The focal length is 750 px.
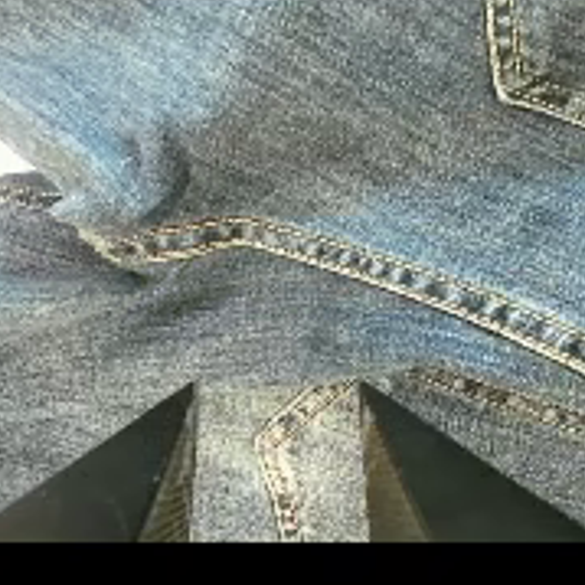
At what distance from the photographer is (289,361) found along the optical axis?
10.25 inches

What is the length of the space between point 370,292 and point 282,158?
0.05 m

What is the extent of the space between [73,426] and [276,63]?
183mm

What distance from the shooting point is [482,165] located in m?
0.23

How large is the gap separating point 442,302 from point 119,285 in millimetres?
116

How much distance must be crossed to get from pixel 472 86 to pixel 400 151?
0.092 ft

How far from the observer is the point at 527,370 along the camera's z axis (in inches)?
8.52

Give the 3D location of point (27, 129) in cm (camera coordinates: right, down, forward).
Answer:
(-9.4, -5.8, 26.3)

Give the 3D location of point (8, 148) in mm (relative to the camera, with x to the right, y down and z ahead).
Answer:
(-111, -56, 289)

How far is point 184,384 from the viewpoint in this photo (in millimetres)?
276

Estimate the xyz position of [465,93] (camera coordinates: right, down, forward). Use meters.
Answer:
(0.052, -0.060, 0.232)

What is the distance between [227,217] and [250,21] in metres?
0.06

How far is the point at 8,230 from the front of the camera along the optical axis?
0.937ft

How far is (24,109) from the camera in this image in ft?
0.86

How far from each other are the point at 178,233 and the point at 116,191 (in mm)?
25

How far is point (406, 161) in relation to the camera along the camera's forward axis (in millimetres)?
239

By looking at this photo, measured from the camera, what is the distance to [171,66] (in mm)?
242

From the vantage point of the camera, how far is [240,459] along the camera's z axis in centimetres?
29.7
